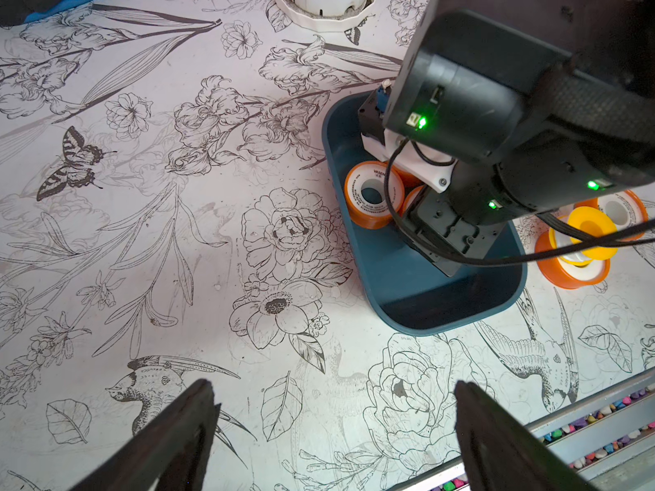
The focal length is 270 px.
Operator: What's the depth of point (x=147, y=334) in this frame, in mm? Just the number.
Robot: 291
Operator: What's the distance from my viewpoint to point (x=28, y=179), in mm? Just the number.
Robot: 328
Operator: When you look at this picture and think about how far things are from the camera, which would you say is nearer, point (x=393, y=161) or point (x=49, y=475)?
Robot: point (x=393, y=161)
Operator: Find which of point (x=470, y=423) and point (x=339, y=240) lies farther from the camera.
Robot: point (x=339, y=240)
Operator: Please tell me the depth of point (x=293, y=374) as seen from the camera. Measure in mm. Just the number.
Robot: 287
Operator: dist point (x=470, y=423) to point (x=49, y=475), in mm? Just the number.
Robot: 364
